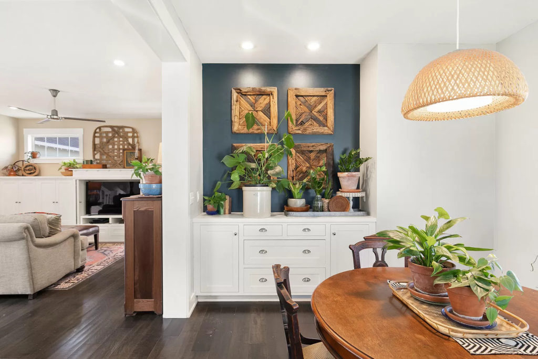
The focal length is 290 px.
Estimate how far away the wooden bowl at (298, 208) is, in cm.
312.9
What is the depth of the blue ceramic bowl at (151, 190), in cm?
281.4
